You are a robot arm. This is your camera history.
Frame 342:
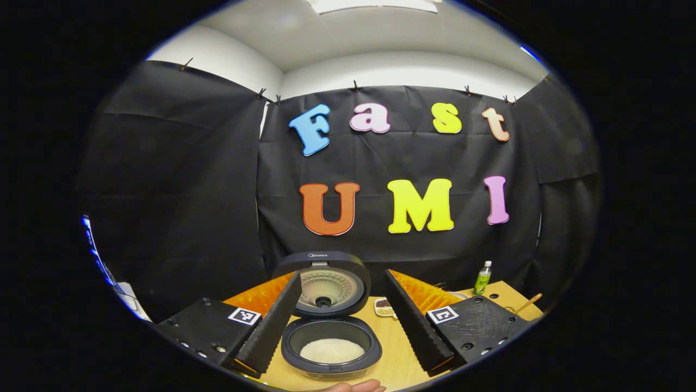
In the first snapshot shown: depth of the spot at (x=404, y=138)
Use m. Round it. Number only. 0.82
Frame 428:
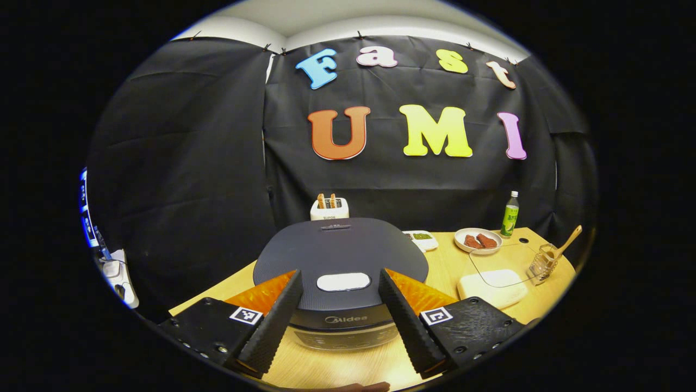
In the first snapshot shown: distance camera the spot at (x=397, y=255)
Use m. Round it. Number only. 0.79
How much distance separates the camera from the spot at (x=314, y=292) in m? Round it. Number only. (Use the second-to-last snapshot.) 0.34
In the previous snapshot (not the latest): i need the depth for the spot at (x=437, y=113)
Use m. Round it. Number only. 0.78
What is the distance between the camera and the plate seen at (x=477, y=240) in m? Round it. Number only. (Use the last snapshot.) 0.49
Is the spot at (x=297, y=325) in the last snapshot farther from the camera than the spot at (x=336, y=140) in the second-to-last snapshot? nope
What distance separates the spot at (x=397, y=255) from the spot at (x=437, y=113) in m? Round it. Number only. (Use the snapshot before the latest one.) 0.91
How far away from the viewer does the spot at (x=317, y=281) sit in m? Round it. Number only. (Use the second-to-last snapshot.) 0.33
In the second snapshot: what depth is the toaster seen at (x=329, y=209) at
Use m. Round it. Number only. 0.53
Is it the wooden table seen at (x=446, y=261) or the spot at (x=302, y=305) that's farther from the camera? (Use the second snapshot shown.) wooden table seen at (x=446, y=261)
